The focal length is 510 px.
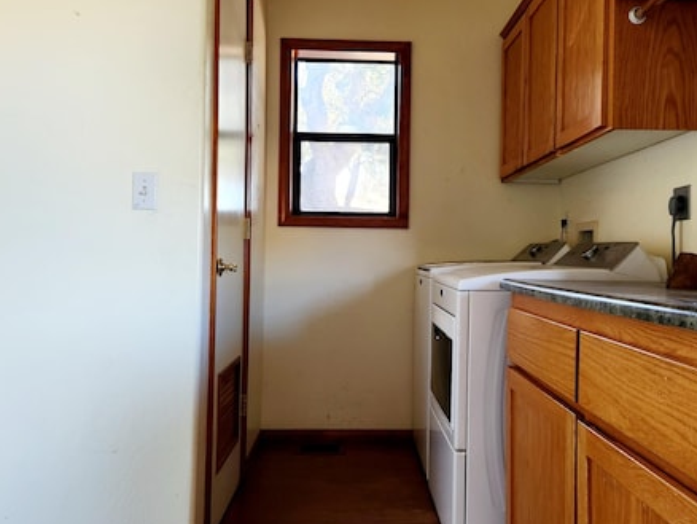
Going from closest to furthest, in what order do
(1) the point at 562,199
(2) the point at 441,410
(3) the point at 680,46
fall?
(3) the point at 680,46 < (2) the point at 441,410 < (1) the point at 562,199

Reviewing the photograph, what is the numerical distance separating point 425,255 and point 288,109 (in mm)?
1086

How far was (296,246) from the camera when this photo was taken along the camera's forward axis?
9.20 ft

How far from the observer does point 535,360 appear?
1.27 m

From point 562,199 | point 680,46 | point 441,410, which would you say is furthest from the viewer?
point 562,199

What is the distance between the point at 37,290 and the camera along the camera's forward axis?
5.13 ft

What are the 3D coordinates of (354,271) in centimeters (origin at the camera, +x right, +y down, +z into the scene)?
(4, 5, 280)

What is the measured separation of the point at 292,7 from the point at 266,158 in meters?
0.83

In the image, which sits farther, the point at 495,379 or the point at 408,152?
the point at 408,152

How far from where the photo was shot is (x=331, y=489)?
2.18 metres

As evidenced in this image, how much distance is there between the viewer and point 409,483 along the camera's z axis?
2236mm

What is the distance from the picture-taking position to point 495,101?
279 centimetres

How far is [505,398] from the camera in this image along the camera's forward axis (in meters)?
1.55

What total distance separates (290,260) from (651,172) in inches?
69.1

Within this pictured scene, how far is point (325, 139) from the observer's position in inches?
113

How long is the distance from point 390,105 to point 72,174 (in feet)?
5.83

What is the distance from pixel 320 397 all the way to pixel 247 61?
172cm

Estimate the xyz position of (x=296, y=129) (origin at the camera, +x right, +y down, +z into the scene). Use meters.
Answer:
(-0.28, -0.73, 2.86)

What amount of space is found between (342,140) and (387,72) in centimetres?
46

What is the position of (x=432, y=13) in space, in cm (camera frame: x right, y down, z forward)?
(46, -135, 279)

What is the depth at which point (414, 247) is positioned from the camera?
9.19 ft

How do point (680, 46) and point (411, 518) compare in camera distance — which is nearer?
point (680, 46)

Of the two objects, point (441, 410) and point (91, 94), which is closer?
point (91, 94)
